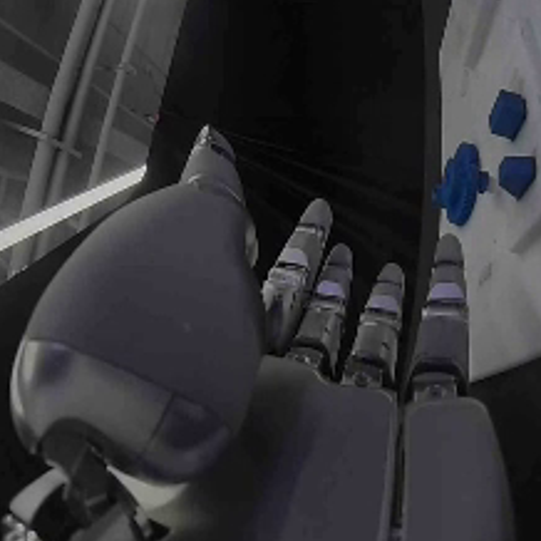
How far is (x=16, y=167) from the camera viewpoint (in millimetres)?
1928

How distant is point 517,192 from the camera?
163mm

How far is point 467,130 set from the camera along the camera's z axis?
28.2cm

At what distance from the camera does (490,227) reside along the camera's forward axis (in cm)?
21.9

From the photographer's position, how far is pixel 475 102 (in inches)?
10.44

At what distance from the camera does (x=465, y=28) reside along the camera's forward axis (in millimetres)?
261

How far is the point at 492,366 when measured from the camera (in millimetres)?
187
